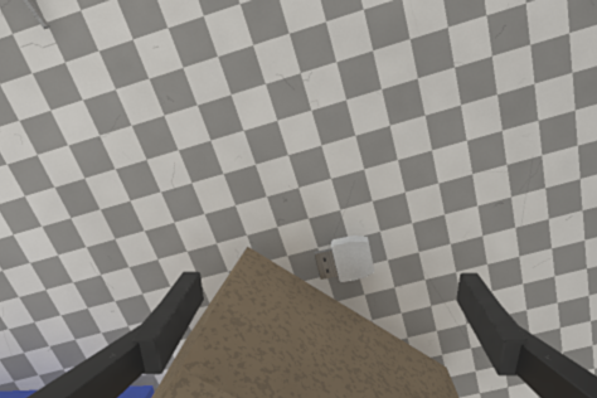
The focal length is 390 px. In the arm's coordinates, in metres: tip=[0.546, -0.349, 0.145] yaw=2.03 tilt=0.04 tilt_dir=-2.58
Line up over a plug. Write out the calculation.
Plug: at (345, 260)
Spot straight below the gripper: (330, 237)
Gap right in the picture ≈ 0.008 m
Gap up in the picture ≈ -0.008 m
Picture right, in the arm's axes = (cos(yaw), sin(yaw)) = (cos(2.03), sin(2.03)) = (-0.443, 0.896)
Picture up, in the arm's axes = (-sin(yaw), cos(yaw)) = (-0.896, -0.443)
Move = gap right × picture right + gap up × picture up = 0.008 × (-0.443, 0.896) + (-0.008) × (-0.896, -0.443) = (0.004, 0.011) m
Target = tip + move = (0.546, -0.349) + (0.004, 0.011) = (0.550, -0.338) m
Distance to move = √(0.004² + 0.011²) = 0.012 m
Lined up already (within 0.02 m)? 0.012 < 0.02, so yes
